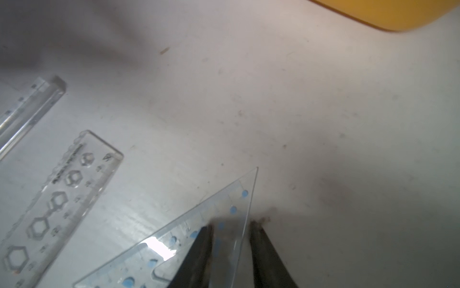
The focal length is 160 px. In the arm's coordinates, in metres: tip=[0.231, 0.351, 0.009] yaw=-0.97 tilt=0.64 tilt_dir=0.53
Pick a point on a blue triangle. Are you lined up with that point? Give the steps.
Blue triangle: pixel (211, 207)
Where the gripper would land if lowered straight down: (230, 234)
Offset right in the image ≈ -0.012 m
Offset up in the image ≈ 0.014 m
Image right, in the arm's axes = (cos(yaw), sin(yaw)) = (cos(-0.97), sin(-0.97)) = (0.565, -0.825)
Image up, in the arm's axes = (-sin(yaw), cos(yaw)) = (0.825, 0.565)
Move = offset right · image right + offset up · image up = -0.012 · (0.565, -0.825) + 0.014 · (0.825, 0.565) = (0.005, 0.018) m
New position = tip + move = (0.231, 0.351) + (0.005, 0.018) = (0.236, 0.369) m
Distance to move = √(0.005² + 0.018²) = 0.019 m
Lined up (within 0.02 m)? 0.019 < 0.02, so yes
